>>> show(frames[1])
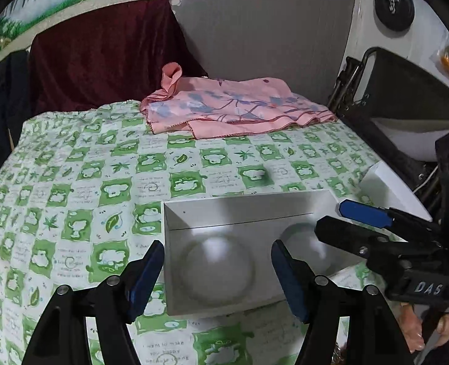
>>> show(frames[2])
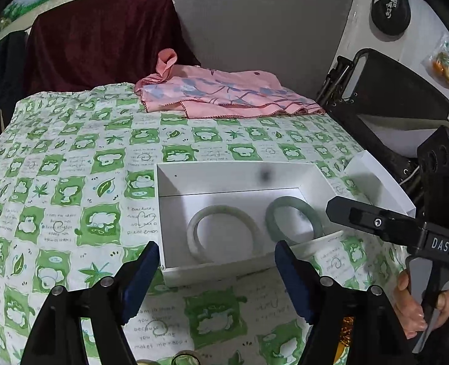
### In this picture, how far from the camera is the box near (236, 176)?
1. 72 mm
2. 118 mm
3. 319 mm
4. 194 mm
4.

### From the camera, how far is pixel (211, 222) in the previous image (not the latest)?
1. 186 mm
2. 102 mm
1.

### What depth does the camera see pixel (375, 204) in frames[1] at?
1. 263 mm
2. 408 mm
1.

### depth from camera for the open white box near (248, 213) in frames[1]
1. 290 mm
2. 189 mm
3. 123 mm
2.

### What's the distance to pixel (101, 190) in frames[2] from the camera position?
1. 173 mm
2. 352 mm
1.

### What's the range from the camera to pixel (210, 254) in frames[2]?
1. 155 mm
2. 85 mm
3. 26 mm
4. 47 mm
1.

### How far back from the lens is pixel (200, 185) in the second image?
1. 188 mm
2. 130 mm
1.

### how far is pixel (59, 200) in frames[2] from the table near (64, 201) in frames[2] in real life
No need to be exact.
8 mm

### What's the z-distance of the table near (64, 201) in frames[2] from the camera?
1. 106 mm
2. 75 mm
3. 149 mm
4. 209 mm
3.

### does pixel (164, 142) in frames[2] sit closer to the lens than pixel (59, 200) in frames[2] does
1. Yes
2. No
2.

